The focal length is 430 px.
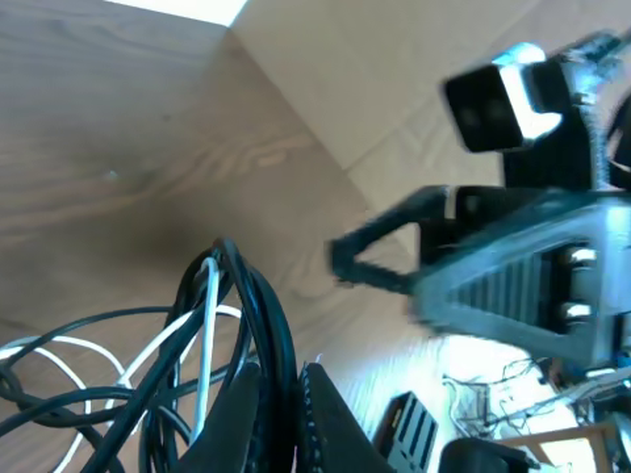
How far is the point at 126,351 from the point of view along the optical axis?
354mm

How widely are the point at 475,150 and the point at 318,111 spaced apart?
71.4 centimetres

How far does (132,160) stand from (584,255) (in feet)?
1.505

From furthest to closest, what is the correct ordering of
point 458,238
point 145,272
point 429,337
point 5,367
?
point 429,337, point 145,272, point 5,367, point 458,238

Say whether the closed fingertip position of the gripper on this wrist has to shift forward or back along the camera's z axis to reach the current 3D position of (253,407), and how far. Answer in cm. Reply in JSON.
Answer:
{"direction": "back", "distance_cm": 2.3}

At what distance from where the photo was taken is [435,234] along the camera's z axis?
0.235m

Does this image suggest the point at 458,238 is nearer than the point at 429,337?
Yes

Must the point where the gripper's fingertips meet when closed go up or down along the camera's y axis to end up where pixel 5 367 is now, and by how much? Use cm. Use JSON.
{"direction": "down", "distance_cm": 5.7}

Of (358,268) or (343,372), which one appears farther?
(343,372)

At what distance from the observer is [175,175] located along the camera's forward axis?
1.722 feet

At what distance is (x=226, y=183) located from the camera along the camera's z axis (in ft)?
1.950

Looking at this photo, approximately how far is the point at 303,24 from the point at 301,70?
87 mm

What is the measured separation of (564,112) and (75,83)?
0.512 metres

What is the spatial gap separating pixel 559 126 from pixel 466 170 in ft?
2.117

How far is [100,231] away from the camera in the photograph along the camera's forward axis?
1.310 ft

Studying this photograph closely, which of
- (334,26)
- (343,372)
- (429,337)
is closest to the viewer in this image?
(343,372)

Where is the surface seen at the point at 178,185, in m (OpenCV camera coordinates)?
(-0.171, -0.063, 0.519)

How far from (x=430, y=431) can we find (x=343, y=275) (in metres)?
0.436

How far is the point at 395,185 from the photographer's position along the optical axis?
0.881m

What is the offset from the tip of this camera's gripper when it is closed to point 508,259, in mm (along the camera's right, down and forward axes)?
(77, -26, 63)

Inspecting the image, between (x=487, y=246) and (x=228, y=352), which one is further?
(x=228, y=352)

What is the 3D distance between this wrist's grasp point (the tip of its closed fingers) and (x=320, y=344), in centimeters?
45.8

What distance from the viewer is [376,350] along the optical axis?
2.048 feet

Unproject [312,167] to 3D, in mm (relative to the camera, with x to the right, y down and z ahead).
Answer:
(-8, -132, 823)

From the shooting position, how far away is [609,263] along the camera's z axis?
0.161m

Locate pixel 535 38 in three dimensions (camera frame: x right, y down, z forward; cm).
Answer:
(35.2, -31.8, 70.9)

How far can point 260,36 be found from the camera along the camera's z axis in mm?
906
